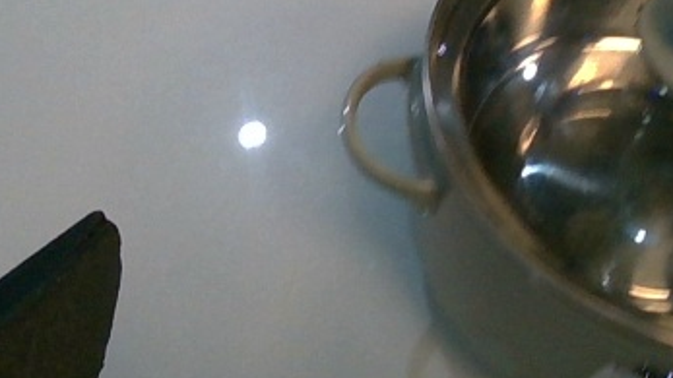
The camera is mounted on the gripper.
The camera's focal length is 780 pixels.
Operator: Quick one: fingertip distance to the pot near (658,82) (inches)?
Robot: Measured from the fingertips, the pot near (658,82) is 9.1 in away.
